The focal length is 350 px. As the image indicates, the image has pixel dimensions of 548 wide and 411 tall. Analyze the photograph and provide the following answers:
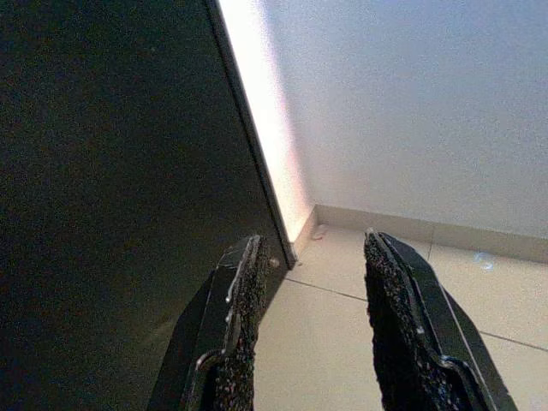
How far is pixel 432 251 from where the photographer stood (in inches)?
39.91

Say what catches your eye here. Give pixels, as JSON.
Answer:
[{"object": "black door", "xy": [120, 188]}, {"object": "white wall", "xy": [412, 110]}]

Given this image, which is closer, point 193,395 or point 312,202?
point 193,395

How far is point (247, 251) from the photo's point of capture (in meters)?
0.10

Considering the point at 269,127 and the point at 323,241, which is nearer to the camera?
the point at 269,127

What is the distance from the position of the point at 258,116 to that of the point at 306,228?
1.414ft

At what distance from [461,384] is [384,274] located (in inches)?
1.28

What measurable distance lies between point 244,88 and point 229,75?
0.06m

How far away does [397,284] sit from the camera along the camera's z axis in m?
0.08

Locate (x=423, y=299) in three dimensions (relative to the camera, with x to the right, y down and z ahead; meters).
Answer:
(0.031, 0.020, 0.074)

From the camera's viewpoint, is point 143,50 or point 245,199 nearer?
point 143,50

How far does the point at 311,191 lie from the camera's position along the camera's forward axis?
1086 millimetres

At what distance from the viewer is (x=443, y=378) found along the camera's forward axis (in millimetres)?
64

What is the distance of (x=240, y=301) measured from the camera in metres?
0.08

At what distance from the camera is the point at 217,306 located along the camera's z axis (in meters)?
0.07

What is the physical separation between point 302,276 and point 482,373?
97.8cm

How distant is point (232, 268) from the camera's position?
0.09 meters

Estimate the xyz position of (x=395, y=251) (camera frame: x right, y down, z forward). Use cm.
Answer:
(3.1, 1.2, 9.0)
